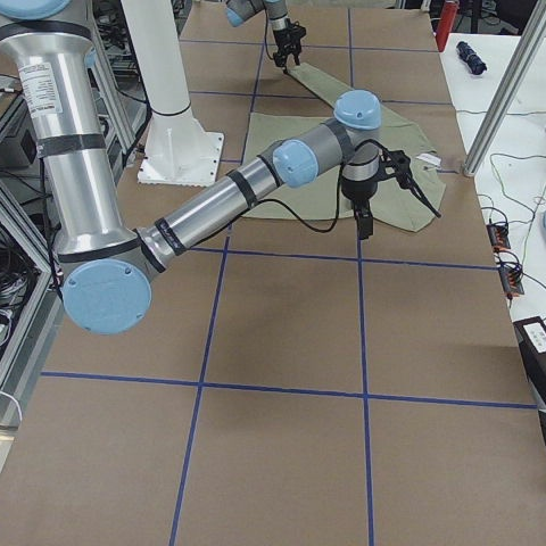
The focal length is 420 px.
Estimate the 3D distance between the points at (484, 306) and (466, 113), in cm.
105.4
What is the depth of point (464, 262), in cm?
123.2
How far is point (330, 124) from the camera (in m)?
0.693
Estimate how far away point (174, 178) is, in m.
1.400
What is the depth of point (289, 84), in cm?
176.4
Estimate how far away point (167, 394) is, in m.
1.007
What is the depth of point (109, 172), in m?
0.613
